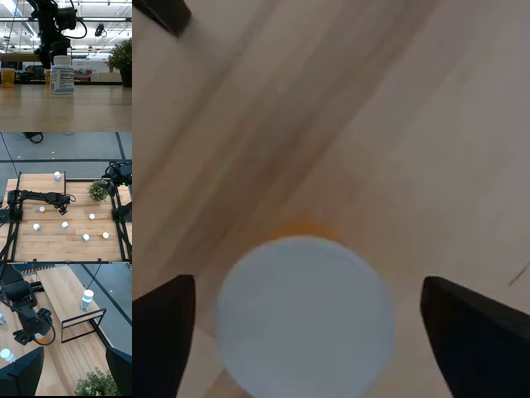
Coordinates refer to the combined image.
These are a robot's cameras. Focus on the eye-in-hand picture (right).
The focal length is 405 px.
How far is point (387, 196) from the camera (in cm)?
15.9
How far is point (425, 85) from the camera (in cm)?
15.3
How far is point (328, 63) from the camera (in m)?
0.154
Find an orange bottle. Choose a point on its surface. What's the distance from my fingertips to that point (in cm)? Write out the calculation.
Where the fingertips would meet: at (317, 298), depth: about 11.0 cm
Orange bottle: at (305, 321), depth: about 9.8 cm
Ahead = object depth - fingertip depth = 9.8 - 11.0 = -1.2 cm
Right of the fingertips: about -0.4 cm
Down from the fingertips: about 0.4 cm
Straight-line distance = sqrt(ahead^2 + right^2 + down^2) = sqrt((-1.2)^2 + (-0.4)^2 + 0.4^2) = 1.3 cm
